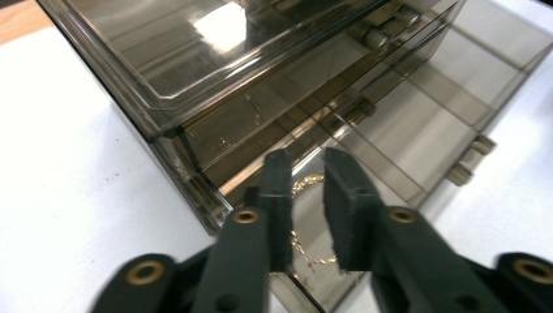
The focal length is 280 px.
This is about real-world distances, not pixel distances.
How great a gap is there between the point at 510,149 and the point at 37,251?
1.037 ft

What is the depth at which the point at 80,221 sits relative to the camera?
6.65 inches

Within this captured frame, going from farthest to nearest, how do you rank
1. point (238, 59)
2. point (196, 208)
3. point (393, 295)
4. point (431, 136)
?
1. point (431, 136)
2. point (196, 208)
3. point (238, 59)
4. point (393, 295)

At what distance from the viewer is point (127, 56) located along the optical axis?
0.308 feet

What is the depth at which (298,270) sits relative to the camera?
6.25 inches

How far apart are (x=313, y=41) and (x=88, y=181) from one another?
0.17m

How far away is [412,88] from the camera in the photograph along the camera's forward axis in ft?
0.76

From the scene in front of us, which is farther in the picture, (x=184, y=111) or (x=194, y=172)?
(x=194, y=172)

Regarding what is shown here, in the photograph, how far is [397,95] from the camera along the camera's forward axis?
0.23m

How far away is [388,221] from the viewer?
6.9cm

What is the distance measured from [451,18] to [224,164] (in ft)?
0.70

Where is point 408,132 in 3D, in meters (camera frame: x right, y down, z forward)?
(0.098, -0.018, 0.210)

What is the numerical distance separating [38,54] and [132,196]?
0.17m

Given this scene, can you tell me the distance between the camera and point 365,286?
0.512 feet

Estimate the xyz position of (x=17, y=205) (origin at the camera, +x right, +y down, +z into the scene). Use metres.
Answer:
(-0.159, 0.030, 0.172)

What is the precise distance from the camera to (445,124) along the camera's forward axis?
0.704 feet

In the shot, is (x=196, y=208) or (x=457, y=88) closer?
(x=196, y=208)

